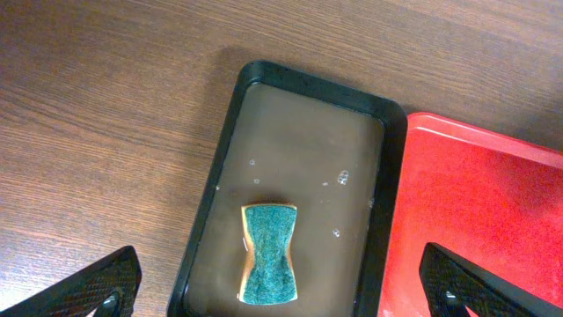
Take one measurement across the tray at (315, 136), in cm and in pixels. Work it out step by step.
True span ≈ 19.3 cm
Edge pixels: (206, 184), (387, 240)
Apparent span = sqrt((387 - 206)^2 + (240 - 184)^2) = 189 px
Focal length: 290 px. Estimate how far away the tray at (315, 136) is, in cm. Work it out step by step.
Depth = focal length * true span / apparent span = 290 * 19.3 / 189 = 29.6 cm
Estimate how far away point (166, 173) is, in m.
0.30
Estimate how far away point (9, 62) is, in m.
0.29
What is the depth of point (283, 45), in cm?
34.8
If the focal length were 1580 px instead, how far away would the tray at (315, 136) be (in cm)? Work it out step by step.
Depth = focal length * true span / apparent span = 1580 * 19.3 / 189 = 161.3 cm
